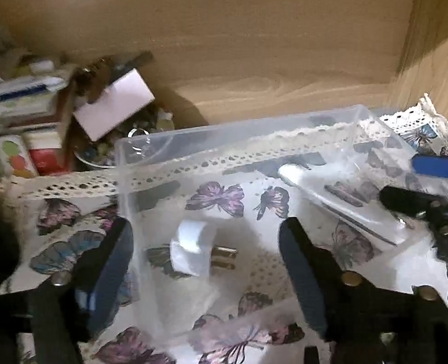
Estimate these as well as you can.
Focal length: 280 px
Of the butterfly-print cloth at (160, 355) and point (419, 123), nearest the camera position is the butterfly-print cloth at (160, 355).
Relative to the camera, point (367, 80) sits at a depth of 41 centimeters.
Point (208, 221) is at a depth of 25 centimeters.
